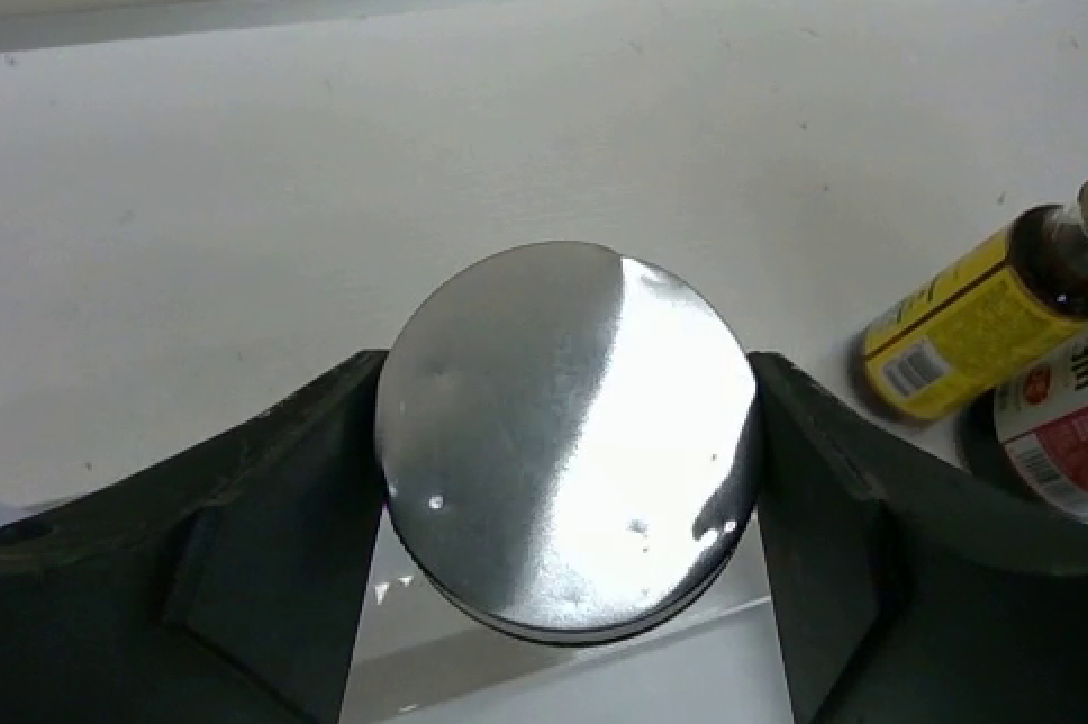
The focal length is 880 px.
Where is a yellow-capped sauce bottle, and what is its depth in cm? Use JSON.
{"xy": [1055, 268], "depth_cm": 24.5}
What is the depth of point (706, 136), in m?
0.381
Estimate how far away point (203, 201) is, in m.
0.322
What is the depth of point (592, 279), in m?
0.142
